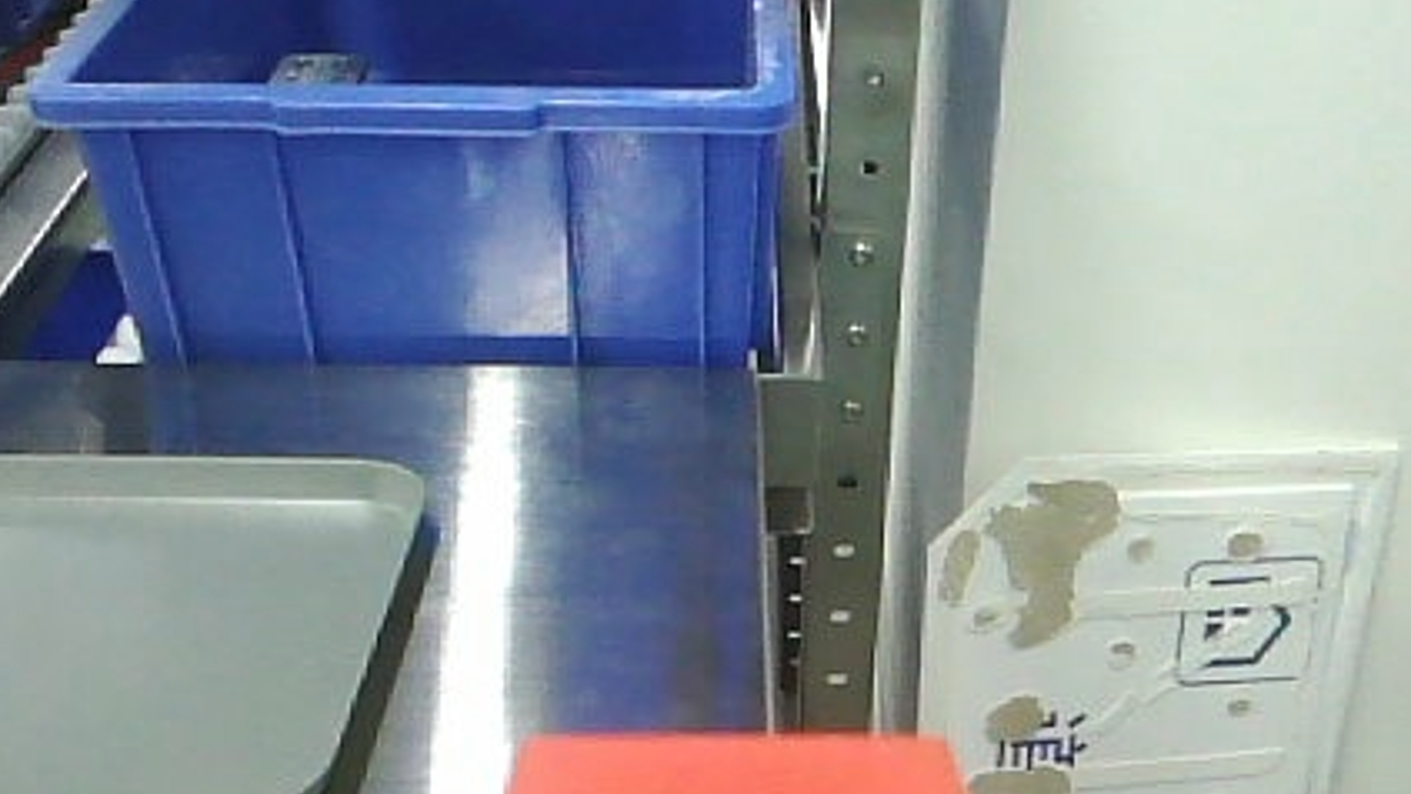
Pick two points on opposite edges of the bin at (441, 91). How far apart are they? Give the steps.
Physical size ≈ 34.1 cm
Endpoints: (31, 91), (795, 91)
Size in the image = 795 - 31 = 764 px
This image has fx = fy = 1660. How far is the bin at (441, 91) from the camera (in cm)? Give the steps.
Depth = focal length · physical size / size in the image = 1660 · 34.1 / 764 = 74.1 cm
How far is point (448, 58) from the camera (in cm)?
117.1
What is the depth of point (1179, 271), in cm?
102.1
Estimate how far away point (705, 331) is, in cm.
82.3
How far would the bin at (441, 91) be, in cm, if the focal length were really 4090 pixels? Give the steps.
Depth = focal length · physical size / size in the image = 4090 · 34.1 / 764 = 182.6 cm
